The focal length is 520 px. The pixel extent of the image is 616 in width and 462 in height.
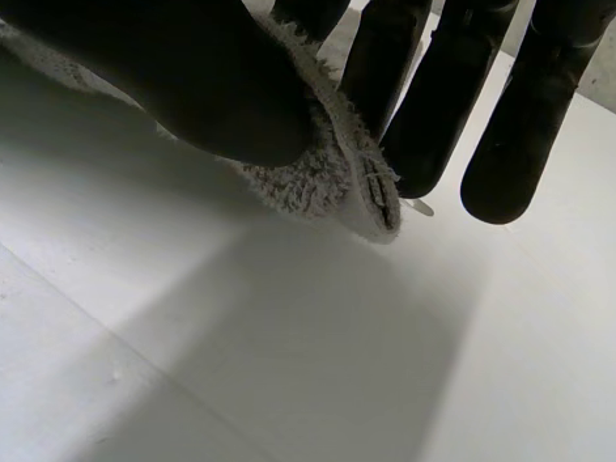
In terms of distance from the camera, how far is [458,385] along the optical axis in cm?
17.8

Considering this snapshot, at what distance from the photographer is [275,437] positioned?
0.469 ft

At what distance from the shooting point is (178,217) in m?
0.187

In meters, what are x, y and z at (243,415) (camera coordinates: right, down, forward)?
(-0.017, 0.051, 0.144)

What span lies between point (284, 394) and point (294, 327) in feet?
0.080

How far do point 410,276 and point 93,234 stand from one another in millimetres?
118

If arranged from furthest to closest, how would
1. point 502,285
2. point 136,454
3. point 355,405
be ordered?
1. point 502,285
2. point 355,405
3. point 136,454

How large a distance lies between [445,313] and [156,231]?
11.2 cm

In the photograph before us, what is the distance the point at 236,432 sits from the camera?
14.0cm

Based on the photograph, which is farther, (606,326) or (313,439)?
(606,326)

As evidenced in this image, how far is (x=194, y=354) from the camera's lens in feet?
0.500

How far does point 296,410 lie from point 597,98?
531mm

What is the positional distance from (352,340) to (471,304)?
0.203 ft

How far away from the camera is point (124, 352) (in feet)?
0.480

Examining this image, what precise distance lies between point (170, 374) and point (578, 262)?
0.210 metres

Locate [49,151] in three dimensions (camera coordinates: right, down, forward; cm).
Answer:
(-9.2, -2.9, 18.6)

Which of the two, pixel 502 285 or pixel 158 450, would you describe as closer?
pixel 158 450

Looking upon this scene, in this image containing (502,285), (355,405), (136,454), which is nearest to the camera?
(136,454)

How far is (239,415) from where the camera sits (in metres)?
0.144

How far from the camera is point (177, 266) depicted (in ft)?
0.566

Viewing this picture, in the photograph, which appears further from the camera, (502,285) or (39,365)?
(502,285)

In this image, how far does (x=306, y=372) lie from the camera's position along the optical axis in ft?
0.527

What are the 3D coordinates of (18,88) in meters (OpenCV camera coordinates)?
(-0.112, -0.055, 0.202)
